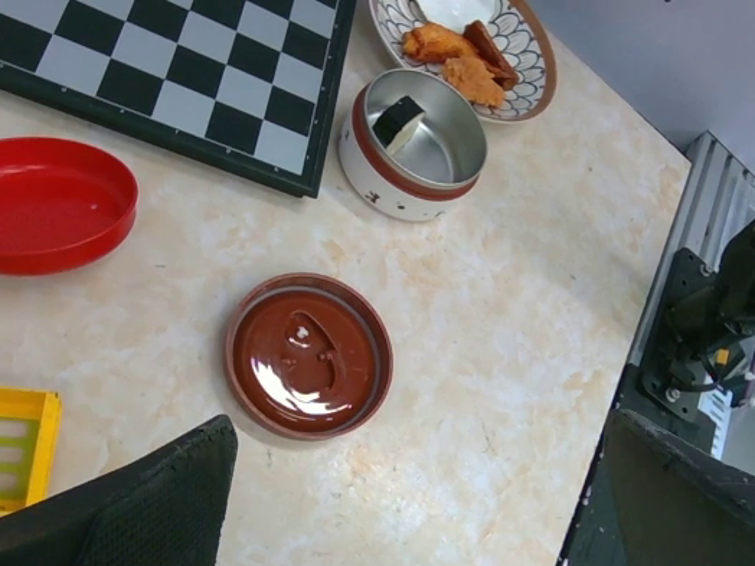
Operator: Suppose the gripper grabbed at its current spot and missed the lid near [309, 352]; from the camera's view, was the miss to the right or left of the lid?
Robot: right
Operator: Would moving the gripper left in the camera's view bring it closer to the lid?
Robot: yes
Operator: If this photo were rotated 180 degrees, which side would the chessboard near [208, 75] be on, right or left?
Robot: right
